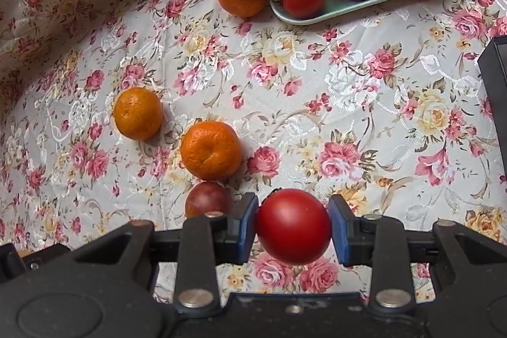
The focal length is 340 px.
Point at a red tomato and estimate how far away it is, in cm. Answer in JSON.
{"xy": [293, 225], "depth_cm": 11.4}
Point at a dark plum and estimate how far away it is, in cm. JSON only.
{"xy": [207, 199], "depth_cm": 21.6}
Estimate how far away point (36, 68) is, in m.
0.34
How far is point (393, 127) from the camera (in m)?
0.23
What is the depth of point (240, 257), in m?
0.10
